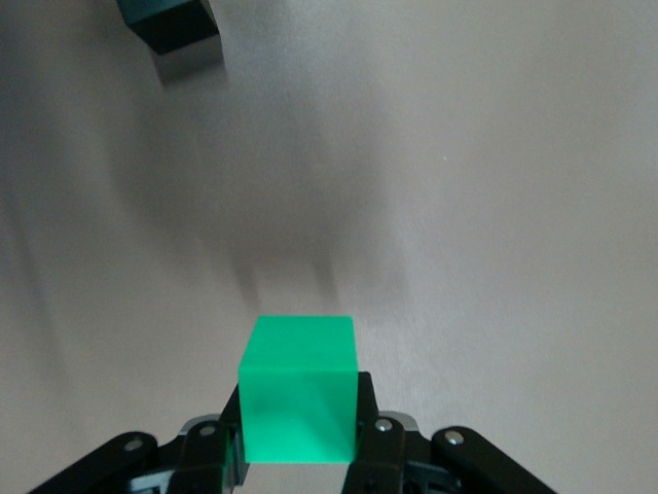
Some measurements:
Given the spot at (207, 140) and the green cube located at (298, 397), return the one farther from the camera. Answer in a sentence. The spot at (207, 140) is the more distant one.
What distance separates the spot at (622, 133) from the camera? Answer in a sentence. I'd estimate 21.3 cm.
Looking at this photo, what's the depth of the black cube located at (170, 31)? Tell me briefly. Somewhere near 18.9 cm.
Could you tell me how far apart the spot at (235, 45) and the green cube located at (298, 397) really are? Tell me briefly. Looks like 18.1 cm.
Please verify whether the lens is less than 40 cm from the spot at (565, 145). Write 1 for yes and 0 for no. 1
camera to the spot at (231, 102) distance pls
Tell me briefly. Approximately 21.1 cm.
